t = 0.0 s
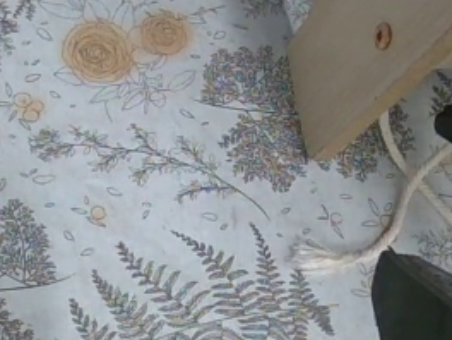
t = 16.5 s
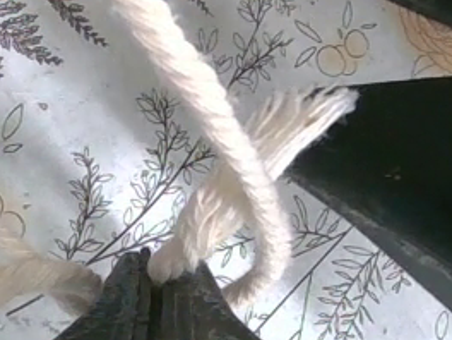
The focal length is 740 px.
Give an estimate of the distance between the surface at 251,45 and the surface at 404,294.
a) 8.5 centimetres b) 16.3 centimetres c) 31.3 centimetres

a)

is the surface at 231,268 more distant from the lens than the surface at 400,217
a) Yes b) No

a)

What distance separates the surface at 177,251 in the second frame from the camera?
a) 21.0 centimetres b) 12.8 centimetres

b)

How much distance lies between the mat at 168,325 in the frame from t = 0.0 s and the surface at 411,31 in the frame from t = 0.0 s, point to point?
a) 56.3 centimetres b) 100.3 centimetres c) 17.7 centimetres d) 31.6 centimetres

c)

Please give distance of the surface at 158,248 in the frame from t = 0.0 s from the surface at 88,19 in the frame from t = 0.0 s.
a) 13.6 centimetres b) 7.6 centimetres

a)

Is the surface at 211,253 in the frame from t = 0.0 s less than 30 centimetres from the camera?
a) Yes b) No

b)

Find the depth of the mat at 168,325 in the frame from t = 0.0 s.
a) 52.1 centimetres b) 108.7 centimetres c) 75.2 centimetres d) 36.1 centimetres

d)

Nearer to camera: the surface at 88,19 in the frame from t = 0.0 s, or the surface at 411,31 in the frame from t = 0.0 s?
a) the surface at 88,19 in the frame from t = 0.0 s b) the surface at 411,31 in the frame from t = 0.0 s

b)

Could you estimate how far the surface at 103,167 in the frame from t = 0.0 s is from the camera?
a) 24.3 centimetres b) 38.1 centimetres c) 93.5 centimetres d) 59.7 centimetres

b)

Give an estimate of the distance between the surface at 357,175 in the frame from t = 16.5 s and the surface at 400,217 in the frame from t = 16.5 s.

1.1 centimetres.

